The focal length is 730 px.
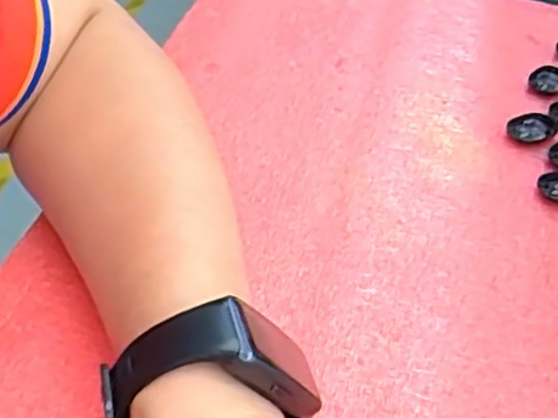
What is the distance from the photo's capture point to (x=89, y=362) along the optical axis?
0.860 ft

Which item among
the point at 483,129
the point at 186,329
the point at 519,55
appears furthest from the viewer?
the point at 519,55

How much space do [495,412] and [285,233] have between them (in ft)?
0.37

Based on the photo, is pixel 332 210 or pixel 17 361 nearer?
pixel 17 361

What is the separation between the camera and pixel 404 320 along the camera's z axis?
286 mm

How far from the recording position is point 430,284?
299 millimetres

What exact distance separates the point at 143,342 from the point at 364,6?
1.065 feet

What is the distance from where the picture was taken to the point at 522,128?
14.89 inches

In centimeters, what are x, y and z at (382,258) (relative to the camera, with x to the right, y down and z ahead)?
(4.4, 2.1, 30.8)

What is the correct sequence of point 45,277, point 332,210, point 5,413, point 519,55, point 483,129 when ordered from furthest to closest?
point 519,55
point 483,129
point 332,210
point 45,277
point 5,413

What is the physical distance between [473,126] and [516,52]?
0.08 m

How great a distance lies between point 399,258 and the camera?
308 mm

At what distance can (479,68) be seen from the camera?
423mm

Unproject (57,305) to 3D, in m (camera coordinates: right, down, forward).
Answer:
(-0.084, 0.037, 0.281)

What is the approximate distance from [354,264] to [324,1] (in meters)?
0.23

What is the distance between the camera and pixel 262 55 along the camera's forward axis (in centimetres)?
42.1

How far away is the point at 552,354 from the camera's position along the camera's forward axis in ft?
0.90

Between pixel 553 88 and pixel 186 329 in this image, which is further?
pixel 553 88

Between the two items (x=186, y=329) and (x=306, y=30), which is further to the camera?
(x=306, y=30)

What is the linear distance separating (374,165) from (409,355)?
0.11 metres

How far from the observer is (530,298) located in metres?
0.30

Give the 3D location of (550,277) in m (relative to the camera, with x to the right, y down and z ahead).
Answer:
(0.114, 0.029, 0.306)
